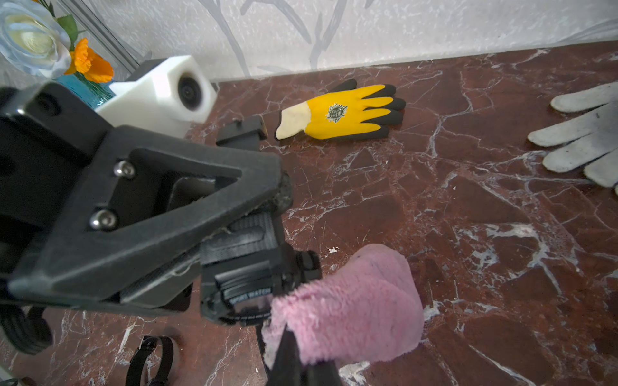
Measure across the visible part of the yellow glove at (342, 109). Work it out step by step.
Real span: about 22.9 cm
Edges: (284, 109), (401, 109)
Apparent span = 401 - 284 = 117 px
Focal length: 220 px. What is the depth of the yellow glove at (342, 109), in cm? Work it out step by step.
Depth = focal length * real span / apparent span = 220 * 22.9 / 117 = 43.1 cm
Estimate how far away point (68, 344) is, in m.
0.380
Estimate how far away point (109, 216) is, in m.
0.078
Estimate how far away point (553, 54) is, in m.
0.366
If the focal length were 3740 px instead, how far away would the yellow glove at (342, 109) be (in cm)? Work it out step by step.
Depth = focal length * real span / apparent span = 3740 * 22.9 / 117 = 732.0 cm
